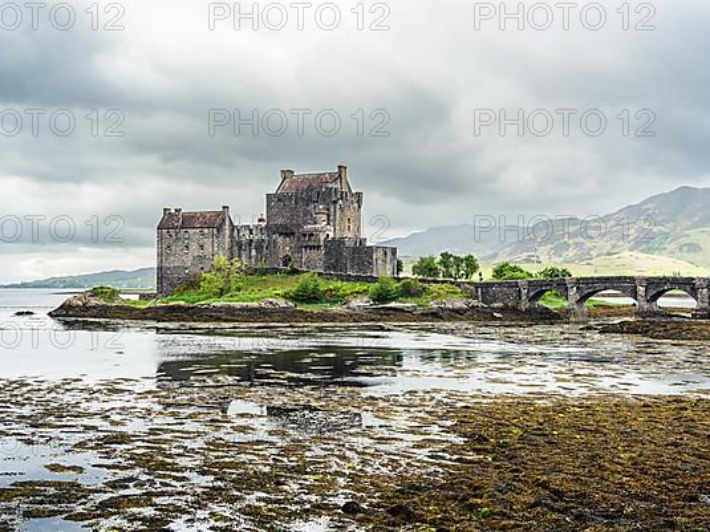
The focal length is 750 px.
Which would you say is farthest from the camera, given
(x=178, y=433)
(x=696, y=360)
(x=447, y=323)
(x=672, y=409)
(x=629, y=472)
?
(x=447, y=323)

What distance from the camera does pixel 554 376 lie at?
2894 centimetres

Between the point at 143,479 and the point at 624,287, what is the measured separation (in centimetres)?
7168

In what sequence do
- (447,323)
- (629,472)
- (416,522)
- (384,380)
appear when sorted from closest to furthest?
(416,522) < (629,472) < (384,380) < (447,323)

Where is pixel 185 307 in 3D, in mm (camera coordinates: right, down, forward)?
(-16555, 4021, 72838)

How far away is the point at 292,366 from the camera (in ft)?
101

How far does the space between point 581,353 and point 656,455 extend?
25.9 metres

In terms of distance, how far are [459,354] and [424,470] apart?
2531 centimetres

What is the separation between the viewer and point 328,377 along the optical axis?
27.4 meters

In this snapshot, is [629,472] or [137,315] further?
[137,315]

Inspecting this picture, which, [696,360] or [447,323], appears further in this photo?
[447,323]

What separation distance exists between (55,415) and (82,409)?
120 cm

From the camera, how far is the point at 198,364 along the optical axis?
105ft

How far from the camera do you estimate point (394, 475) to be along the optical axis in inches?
508

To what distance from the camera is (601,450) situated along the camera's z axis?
48.7ft

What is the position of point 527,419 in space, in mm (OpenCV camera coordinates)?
(4250, 3798, 18614)

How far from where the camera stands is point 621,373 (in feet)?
98.3

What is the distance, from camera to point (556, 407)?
20689 millimetres

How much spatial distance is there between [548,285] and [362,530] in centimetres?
7317

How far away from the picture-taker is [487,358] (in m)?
36.3

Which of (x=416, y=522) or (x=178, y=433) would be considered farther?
(x=178, y=433)

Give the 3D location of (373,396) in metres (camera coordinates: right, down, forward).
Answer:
(0.57, 3.98, 22.95)

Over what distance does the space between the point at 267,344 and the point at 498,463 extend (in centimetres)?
3046
